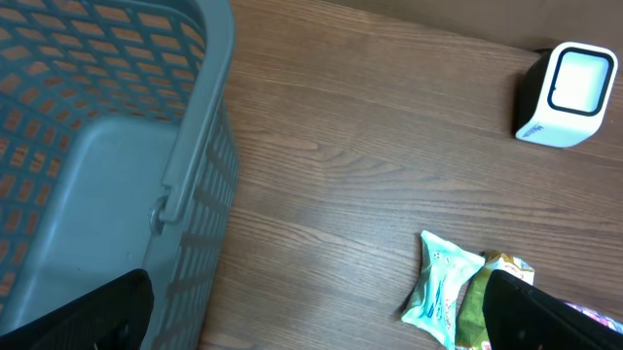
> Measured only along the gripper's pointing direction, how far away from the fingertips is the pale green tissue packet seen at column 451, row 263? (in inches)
about 10 inches
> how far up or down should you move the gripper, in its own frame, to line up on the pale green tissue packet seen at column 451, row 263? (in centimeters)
21 centimeters down
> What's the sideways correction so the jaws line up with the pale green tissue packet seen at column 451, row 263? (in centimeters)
18 centimeters to the right
